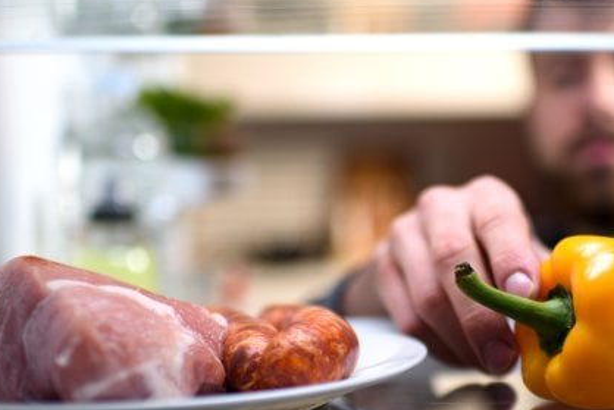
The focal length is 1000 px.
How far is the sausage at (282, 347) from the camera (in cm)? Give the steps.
Opposite edges: (221, 354), (358, 340)
Physical span: about 8.3 cm
Apparent span = sqrt((358 - 221)^2 + (354 - 340)^2) = 138 px
Distance = focal length * physical span / apparent span = 1000 * 8.3 / 138 = 60.1 cm
